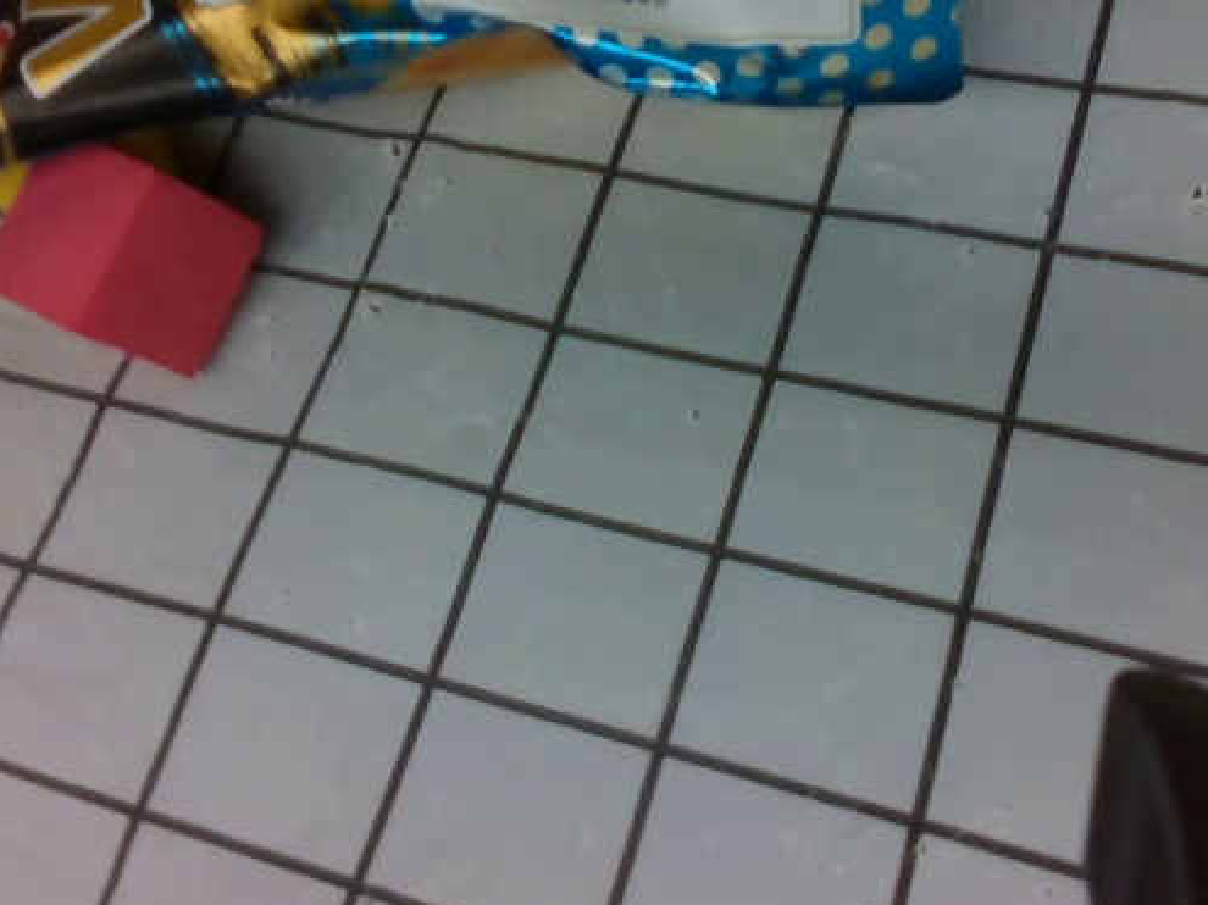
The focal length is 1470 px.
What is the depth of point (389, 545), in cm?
29.8
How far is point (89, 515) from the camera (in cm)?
31.3
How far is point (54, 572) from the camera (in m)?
0.31
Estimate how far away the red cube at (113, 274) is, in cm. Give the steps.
Actual span ~ 3.5 cm
Edge pixels: (85, 336), (161, 171)
Span in the image = sqrt((161 - 85)**2 + (336 - 171)**2) = 182 px
Depth = focal length * actual span / span in the image = 1470 * 3.5 / 182 = 28.3 cm
